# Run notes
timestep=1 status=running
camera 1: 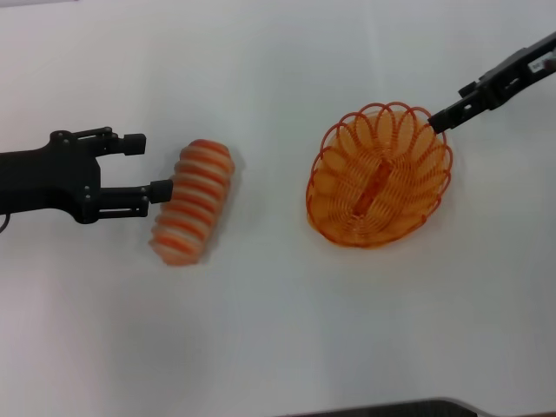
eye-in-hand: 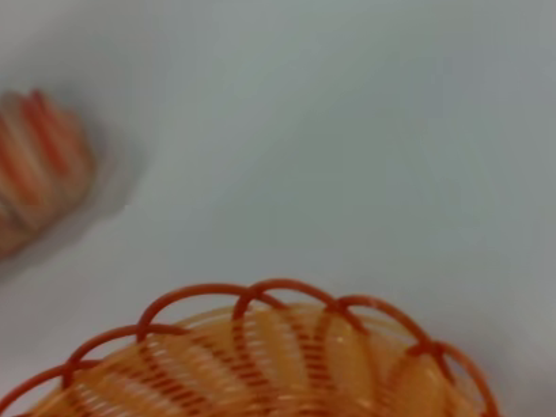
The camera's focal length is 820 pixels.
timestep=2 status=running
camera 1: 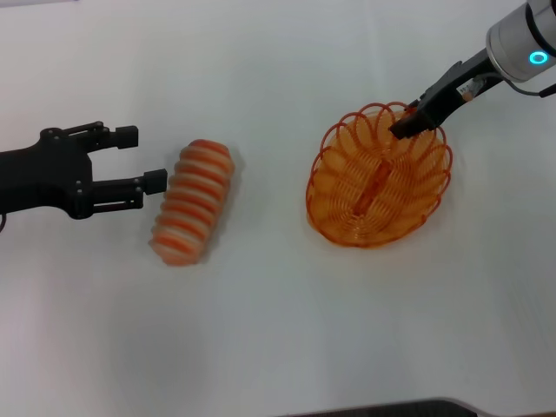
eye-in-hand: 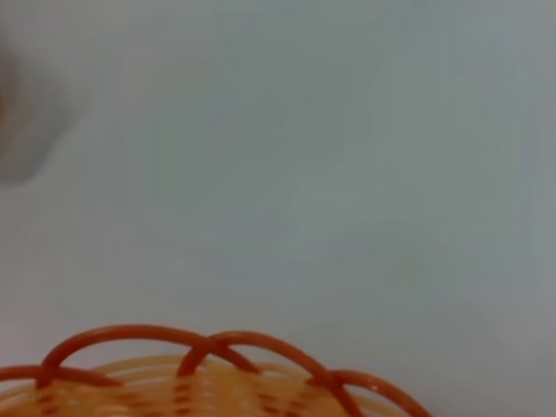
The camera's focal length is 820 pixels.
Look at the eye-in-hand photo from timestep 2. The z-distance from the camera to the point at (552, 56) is 26.2 cm.
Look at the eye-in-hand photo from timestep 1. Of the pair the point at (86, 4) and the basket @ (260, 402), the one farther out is the point at (86, 4).
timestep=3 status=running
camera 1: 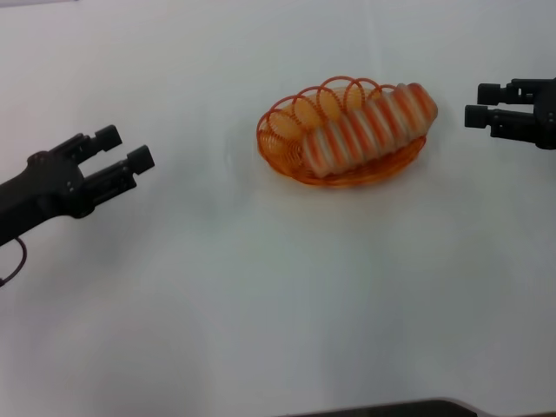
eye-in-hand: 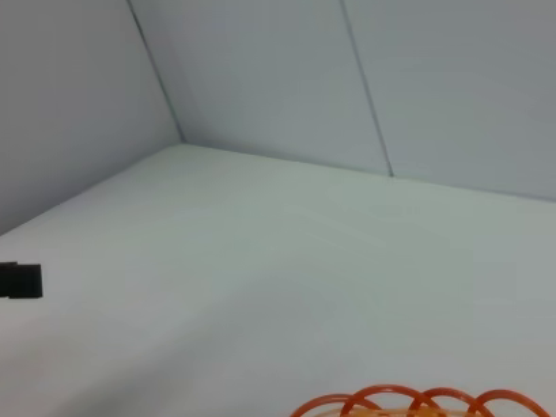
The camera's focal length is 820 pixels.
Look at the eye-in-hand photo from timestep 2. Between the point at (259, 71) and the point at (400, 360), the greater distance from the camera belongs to the point at (259, 71).
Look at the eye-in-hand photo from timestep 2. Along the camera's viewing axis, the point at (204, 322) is 24.1 cm out.
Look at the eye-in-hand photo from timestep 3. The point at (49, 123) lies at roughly 93.1 cm from the camera.
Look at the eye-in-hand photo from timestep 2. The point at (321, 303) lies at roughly 23.9 cm from the camera.
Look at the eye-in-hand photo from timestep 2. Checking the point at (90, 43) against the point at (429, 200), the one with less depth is the point at (429, 200).
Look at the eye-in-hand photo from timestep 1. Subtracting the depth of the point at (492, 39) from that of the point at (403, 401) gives -6.8 cm.
